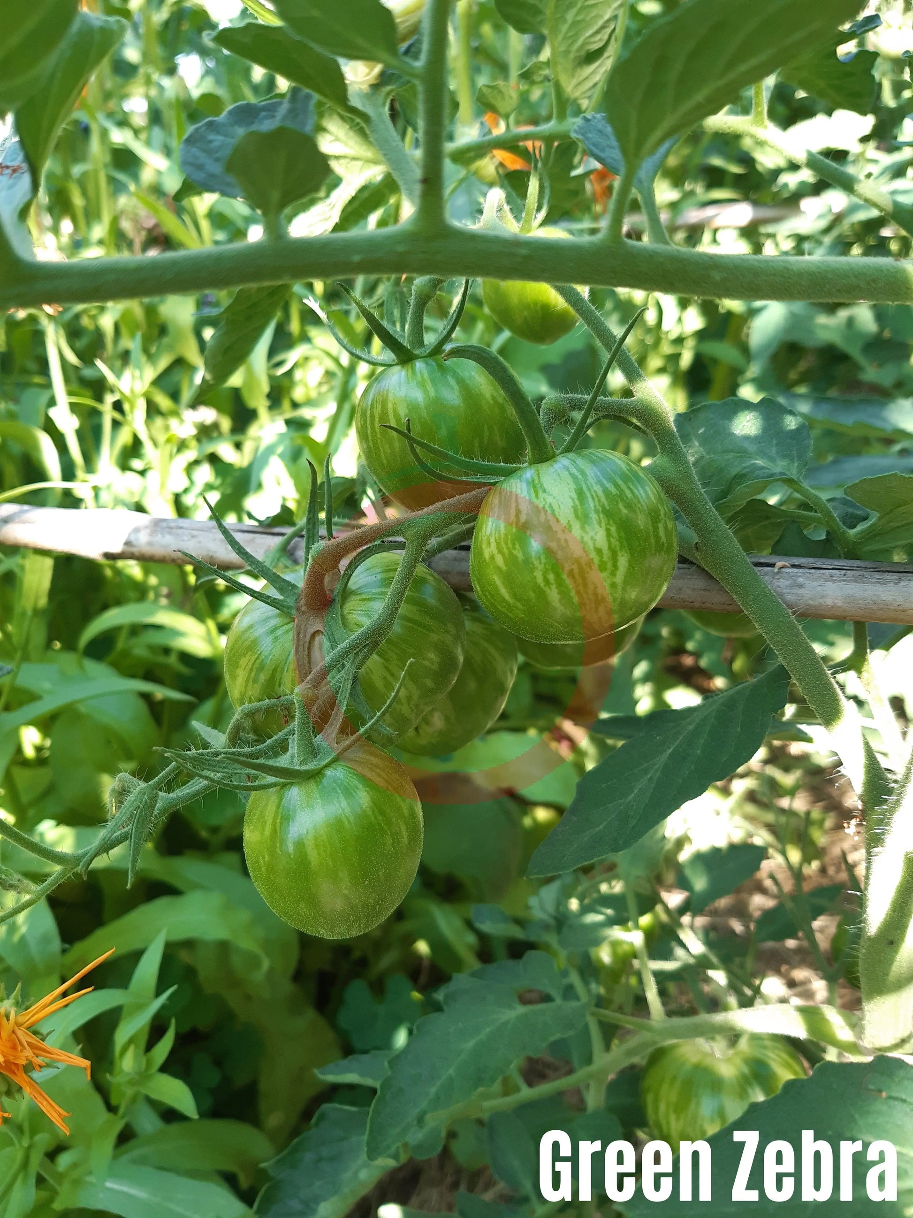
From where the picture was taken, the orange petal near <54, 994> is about 33.0 centimetres away.
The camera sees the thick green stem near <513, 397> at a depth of 29.1 centimetres.
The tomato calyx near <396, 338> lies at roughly 30.8 centimetres from the camera.
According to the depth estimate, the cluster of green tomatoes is 31.6 centimetres from the camera.
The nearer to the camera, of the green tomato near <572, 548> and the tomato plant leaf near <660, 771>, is the green tomato.
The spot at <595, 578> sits 27.3 centimetres from the camera.
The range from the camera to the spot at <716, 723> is 33.9 centimetres.
